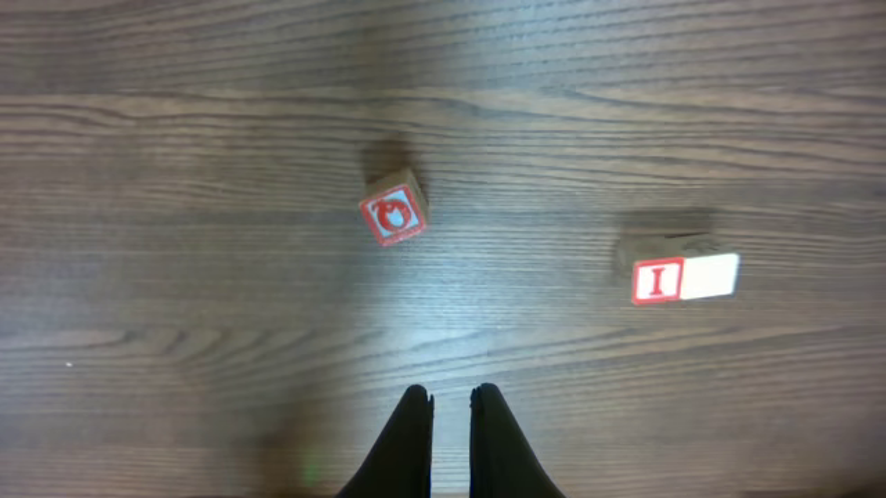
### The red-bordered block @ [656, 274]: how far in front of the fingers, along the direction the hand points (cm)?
Ignoring sideways offset, the red-bordered block @ [656, 274] is ahead of the fingertips along the tool axis by 16.4 cm.

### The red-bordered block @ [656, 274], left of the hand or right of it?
With respect to the fingers, the red-bordered block @ [656, 274] is located on the right.

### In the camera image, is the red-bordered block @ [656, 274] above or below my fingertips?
The red-bordered block @ [656, 274] appears above the fingertips in the camera image.

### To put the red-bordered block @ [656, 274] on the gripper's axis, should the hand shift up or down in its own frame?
In gripper coordinates, pointing straight at the red-bordered block @ [656, 274] requires the gripper to move down.

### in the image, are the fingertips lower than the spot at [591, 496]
No.

